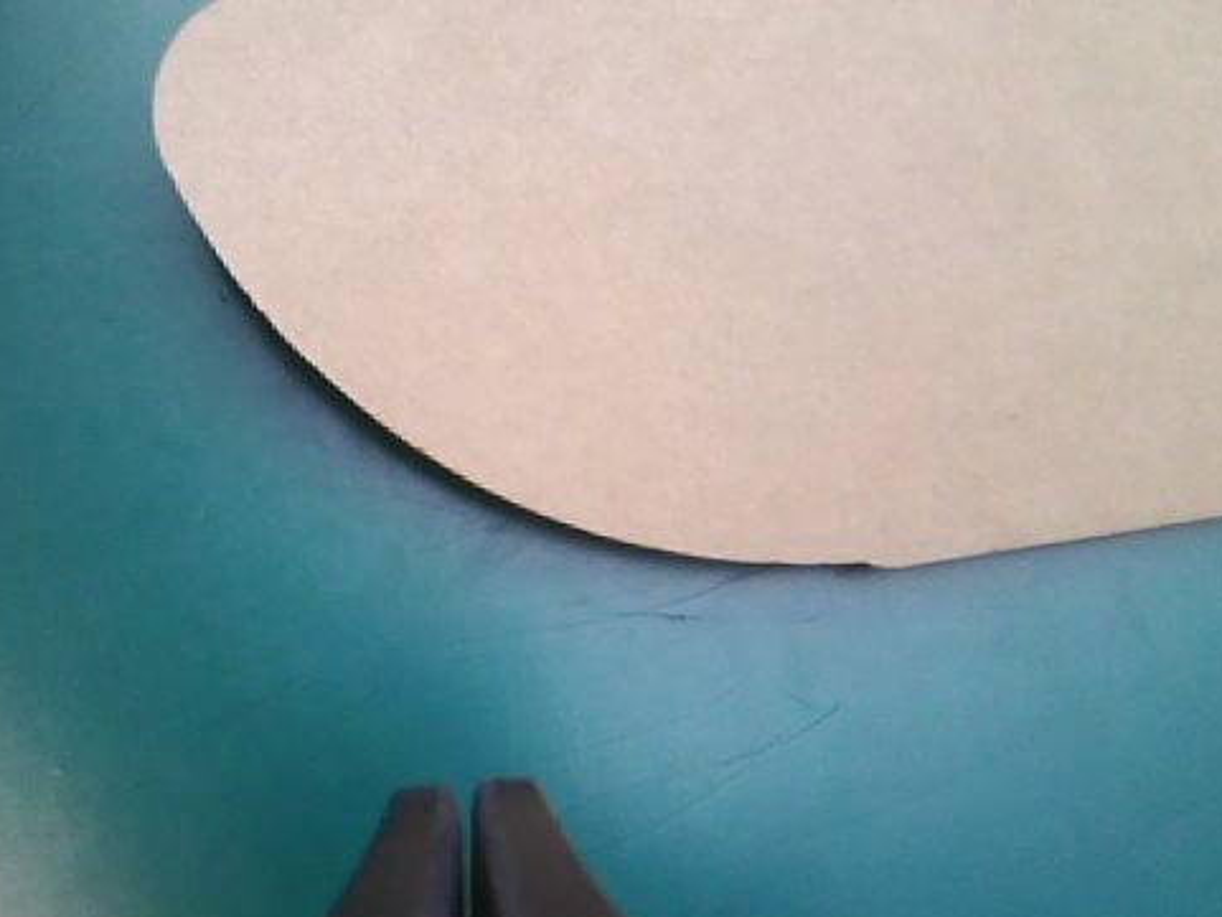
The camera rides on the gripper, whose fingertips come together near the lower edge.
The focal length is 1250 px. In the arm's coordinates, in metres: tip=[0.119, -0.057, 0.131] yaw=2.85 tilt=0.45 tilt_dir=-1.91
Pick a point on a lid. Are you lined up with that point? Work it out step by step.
Lid: at (748, 255)
Going straight down, the gripper lands at: (456, 801)
Offset right in the image ≈ 0.045 m
Offset up in the image ≈ 0.078 m
Image right, in the arm's axes = (cos(yaw), sin(yaw)) = (cos(2.85), sin(2.85)) = (-0.958, 0.287)
Image up, in the arm's axes = (-sin(yaw), cos(yaw)) = (-0.287, -0.958)
Move = offset right × image right + offset up × image up = 0.045 × (-0.958, 0.287) + 0.078 × (-0.287, -0.958) = (-0.065, -0.062) m
Target = tip + move = (0.119, -0.057) + (-0.065, -0.062) = (0.054, -0.119) m
Distance to move = √((-0.065)² + (-0.062)²) = 0.090 m
Lined up (within 0.02 m)? 0.090 ≥ 0.02, so no
